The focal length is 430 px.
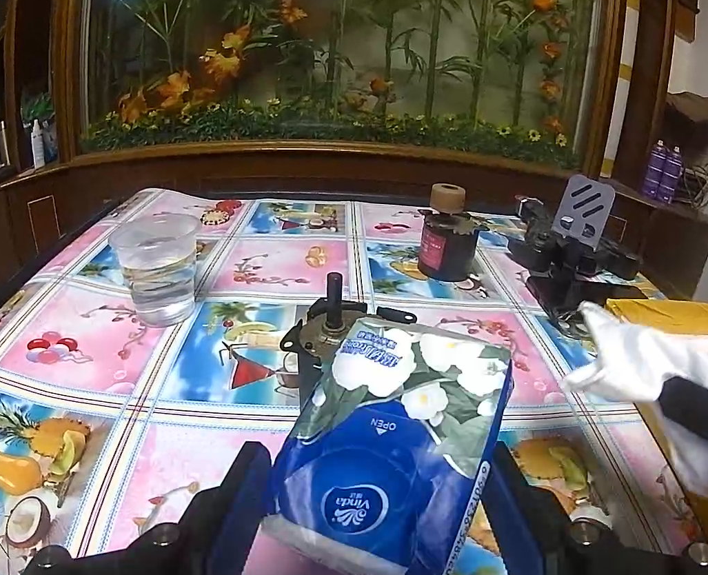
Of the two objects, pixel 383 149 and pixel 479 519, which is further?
pixel 383 149

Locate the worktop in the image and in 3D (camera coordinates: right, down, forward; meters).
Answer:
(54, 397), at (-0.208, 0.068, 0.231)

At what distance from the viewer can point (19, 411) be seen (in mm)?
211

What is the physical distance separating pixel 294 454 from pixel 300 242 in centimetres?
40.0

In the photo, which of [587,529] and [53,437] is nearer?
[587,529]

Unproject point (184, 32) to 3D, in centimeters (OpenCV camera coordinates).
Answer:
(-54.1, -82.8, 109.6)

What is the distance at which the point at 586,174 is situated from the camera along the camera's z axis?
4.275 ft

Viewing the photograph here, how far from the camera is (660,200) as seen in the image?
48.02 inches

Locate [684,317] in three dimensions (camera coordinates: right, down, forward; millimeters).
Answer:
(326, 19, 327)

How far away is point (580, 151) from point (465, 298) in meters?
1.263

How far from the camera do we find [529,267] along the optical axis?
47.4 centimetres

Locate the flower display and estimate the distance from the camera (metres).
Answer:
[349,12], 1.121 metres

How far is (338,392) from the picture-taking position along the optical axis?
0.381ft

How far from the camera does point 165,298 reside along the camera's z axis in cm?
31.1

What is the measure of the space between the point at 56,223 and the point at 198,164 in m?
0.581

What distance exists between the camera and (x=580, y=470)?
0.212m

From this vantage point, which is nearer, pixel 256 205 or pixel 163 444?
pixel 163 444

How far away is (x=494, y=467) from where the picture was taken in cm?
9.6

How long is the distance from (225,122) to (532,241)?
1101 mm
